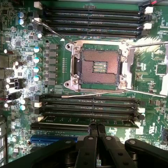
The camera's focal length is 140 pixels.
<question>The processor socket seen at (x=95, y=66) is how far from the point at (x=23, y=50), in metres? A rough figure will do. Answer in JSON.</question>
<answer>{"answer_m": 0.11}</answer>
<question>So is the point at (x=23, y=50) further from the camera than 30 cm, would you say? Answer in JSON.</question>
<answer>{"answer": false}</answer>
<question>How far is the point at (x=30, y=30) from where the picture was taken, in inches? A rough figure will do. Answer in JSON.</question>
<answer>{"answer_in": 8}</answer>
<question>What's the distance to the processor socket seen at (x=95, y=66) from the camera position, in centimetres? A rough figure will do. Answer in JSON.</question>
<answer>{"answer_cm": 20}</answer>
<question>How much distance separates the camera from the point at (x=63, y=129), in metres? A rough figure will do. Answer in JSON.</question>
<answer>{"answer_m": 0.21}</answer>
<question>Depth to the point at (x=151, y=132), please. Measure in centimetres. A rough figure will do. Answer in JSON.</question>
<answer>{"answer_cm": 21}</answer>
